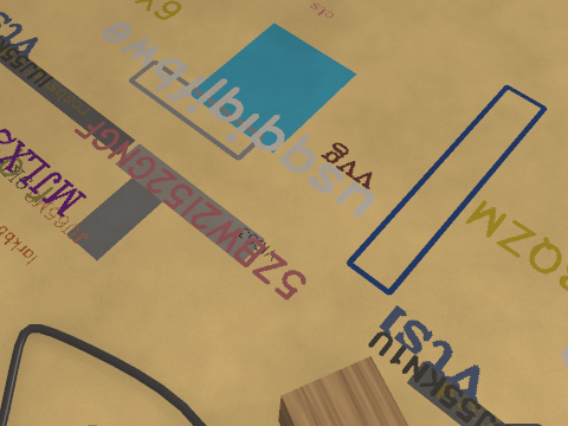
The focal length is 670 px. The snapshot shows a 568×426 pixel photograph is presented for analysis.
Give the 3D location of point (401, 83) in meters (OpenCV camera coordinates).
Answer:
(0.064, -0.070, 0.367)

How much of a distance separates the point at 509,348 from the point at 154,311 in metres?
0.155

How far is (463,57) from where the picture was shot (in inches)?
14.90

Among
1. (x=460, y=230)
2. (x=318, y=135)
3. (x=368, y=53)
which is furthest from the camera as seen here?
(x=368, y=53)

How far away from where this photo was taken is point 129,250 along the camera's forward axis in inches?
12.20

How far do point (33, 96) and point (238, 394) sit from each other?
19.5 centimetres

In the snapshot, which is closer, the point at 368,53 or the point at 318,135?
the point at 318,135

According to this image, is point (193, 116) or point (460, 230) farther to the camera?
point (193, 116)

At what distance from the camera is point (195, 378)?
28.1 cm

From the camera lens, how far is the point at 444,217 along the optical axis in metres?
0.325

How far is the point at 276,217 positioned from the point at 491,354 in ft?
0.373

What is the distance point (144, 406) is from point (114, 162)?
12.5 centimetres

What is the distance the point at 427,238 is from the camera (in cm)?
31.9

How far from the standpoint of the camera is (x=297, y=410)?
0.785 feet

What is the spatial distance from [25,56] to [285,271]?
19.5 cm

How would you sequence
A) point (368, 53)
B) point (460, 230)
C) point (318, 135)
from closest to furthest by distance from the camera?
point (460, 230), point (318, 135), point (368, 53)

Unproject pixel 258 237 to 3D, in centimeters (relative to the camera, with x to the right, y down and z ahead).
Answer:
(-1.2, 1.1, 31.6)

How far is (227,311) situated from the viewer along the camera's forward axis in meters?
0.296

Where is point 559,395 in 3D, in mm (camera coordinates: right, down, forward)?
(114, 76, 283)

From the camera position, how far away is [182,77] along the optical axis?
1.197ft

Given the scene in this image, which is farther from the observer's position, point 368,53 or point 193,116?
point 368,53

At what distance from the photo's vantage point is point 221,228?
0.317 m

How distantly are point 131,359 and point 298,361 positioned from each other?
7.1 centimetres
